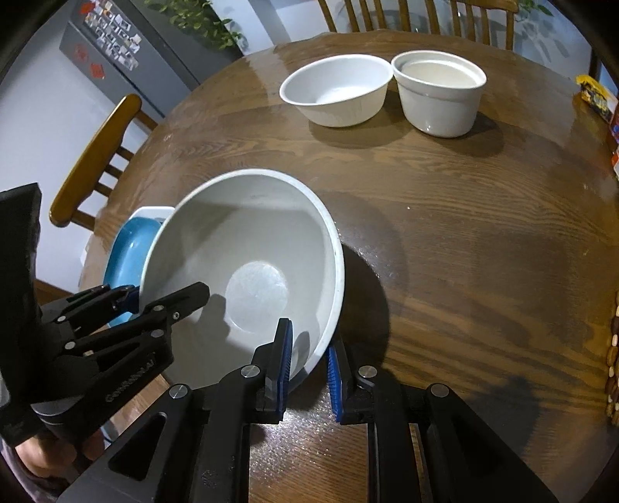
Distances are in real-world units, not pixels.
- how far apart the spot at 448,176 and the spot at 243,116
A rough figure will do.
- 28 cm.
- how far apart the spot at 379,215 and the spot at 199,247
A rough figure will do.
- 14 cm.
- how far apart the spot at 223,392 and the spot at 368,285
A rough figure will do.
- 11 cm.
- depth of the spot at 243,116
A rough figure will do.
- 29 cm.
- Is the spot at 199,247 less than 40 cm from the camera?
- Yes.
